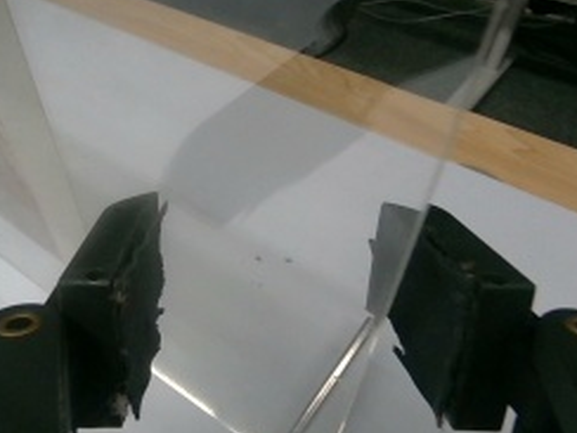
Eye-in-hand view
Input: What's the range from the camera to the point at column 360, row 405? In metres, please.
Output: It's roughly 0.212 meters from the lens.
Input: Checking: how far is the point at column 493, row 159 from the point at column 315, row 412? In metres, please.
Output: Roughly 0.228 meters.
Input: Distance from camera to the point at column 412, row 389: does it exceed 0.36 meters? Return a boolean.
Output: false
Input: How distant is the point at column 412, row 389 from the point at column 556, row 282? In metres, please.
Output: Approximately 0.099 meters.
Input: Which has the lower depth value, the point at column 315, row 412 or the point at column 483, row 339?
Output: Should be the point at column 483, row 339.
